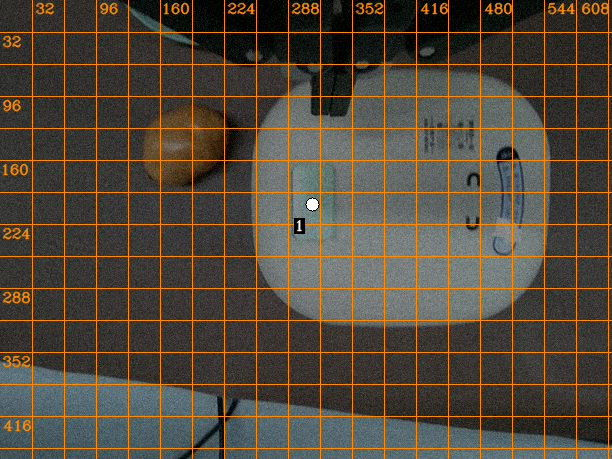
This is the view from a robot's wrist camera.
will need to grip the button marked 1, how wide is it 2.5 centimetres
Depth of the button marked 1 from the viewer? 21.7 centimetres
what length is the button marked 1 4.5 centimetres
